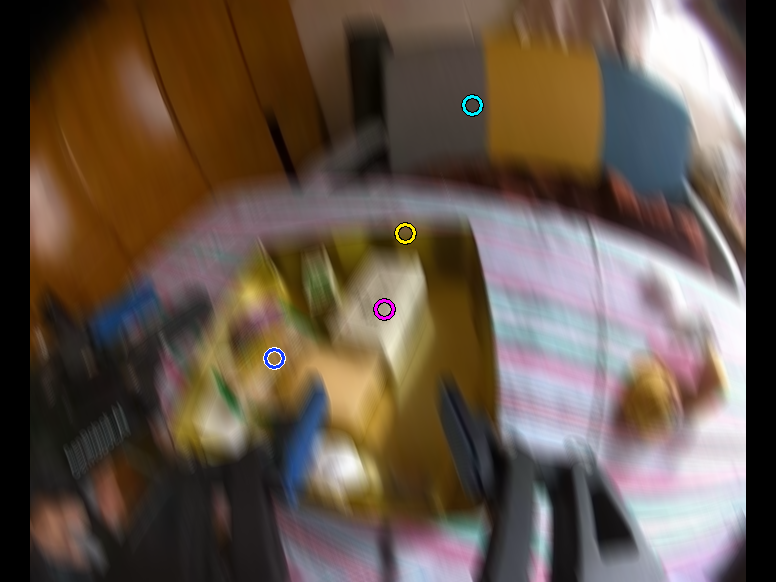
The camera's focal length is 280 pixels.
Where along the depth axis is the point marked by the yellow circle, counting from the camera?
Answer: 30.6 cm
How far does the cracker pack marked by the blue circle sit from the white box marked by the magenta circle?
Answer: 10.7 cm
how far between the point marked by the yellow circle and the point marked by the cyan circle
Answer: 71.6 cm
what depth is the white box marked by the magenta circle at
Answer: 22.8 cm
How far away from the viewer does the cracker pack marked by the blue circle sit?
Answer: 23.1 cm
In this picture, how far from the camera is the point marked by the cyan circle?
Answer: 65.7 cm
